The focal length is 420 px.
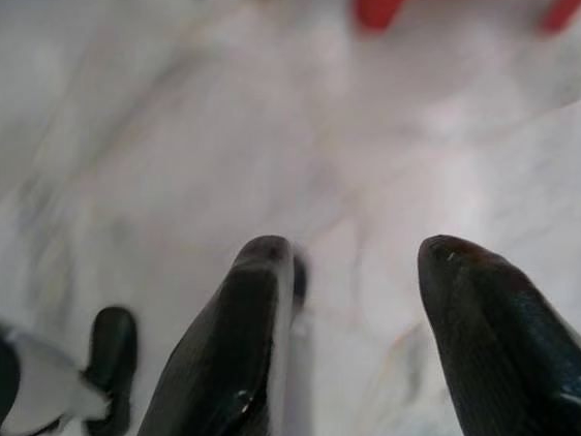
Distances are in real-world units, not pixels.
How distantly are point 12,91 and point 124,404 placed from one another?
0.63 meters

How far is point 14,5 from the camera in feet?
2.94

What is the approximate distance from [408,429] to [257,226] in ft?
1.27

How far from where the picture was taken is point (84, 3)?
879mm

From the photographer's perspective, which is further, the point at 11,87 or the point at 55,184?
the point at 11,87

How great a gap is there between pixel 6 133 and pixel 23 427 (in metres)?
0.59

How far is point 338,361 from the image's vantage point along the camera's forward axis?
635 millimetres

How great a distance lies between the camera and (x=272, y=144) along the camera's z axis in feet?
2.18

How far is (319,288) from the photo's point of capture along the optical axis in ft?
2.12

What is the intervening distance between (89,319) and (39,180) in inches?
9.76

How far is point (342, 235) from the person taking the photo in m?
0.65

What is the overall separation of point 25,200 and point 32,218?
0.03 meters

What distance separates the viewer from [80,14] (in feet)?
2.87

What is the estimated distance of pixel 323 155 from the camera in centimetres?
66.0

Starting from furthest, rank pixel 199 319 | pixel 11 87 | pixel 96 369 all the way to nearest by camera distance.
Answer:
pixel 11 87 → pixel 96 369 → pixel 199 319

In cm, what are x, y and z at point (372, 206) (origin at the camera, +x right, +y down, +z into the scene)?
(12.8, -1.9, 65.4)

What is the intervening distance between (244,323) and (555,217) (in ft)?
2.45

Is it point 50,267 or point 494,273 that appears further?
point 50,267

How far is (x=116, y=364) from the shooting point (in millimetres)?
630

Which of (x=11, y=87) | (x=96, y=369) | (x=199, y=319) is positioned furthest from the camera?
(x=11, y=87)

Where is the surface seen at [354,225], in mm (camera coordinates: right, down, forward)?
(98, 11, 652)

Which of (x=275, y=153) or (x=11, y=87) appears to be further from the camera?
(x=11, y=87)

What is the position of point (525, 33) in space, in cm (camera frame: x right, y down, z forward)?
(46.6, -36.6, 81.6)
